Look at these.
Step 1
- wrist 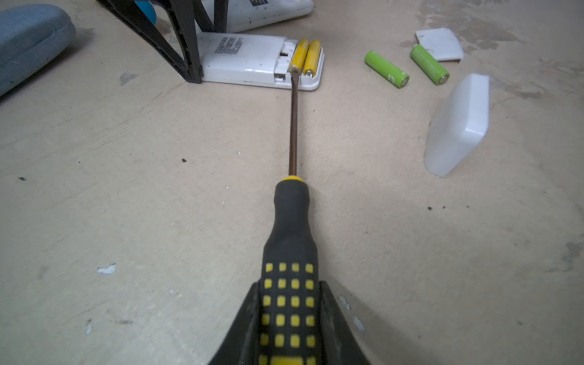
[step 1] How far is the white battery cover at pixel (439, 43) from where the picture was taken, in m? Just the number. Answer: 0.196
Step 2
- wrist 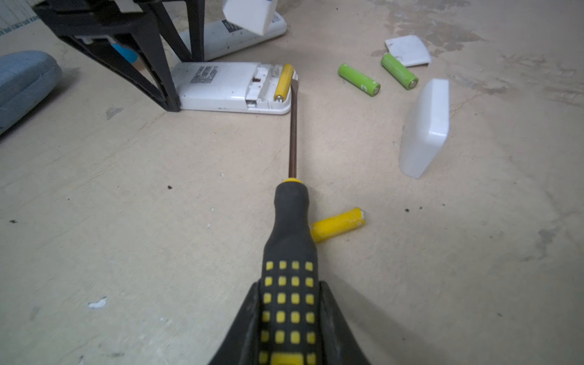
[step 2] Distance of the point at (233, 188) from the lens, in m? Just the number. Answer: 0.143
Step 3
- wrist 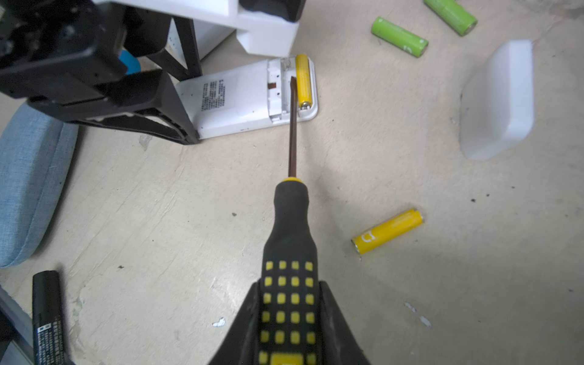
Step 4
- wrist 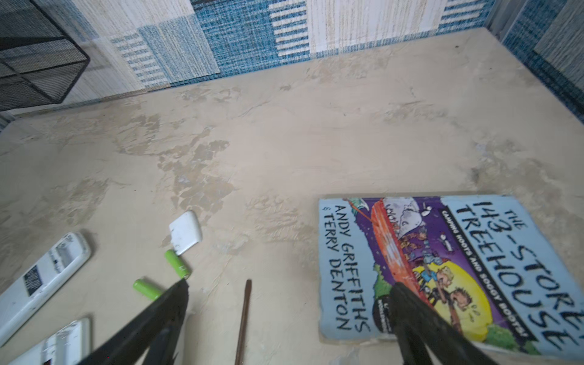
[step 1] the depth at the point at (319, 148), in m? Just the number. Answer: 0.144
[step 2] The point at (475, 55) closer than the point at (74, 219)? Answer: no
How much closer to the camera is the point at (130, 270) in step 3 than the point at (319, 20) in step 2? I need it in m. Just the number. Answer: 0.097
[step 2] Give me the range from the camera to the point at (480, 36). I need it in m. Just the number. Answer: 0.218
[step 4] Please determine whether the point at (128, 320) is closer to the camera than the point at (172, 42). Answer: yes
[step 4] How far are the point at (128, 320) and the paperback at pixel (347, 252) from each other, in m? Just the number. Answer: 0.255
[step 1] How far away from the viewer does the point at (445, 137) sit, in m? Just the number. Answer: 0.117
